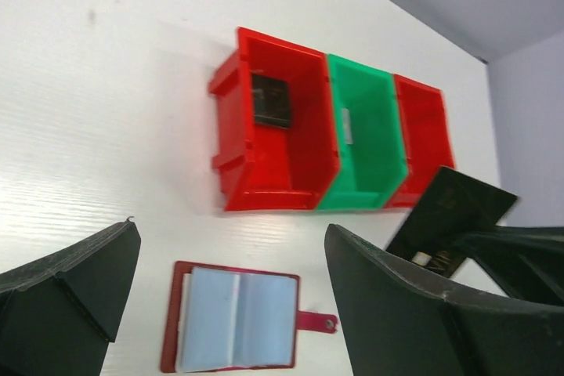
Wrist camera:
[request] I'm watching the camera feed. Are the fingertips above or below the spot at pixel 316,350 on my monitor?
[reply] above
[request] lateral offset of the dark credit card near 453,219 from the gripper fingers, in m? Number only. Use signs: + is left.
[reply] -0.158
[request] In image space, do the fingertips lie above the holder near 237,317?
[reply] yes
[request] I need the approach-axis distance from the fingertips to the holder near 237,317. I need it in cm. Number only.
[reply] 4.2
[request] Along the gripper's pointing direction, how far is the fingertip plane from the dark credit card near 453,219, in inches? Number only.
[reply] 2.3
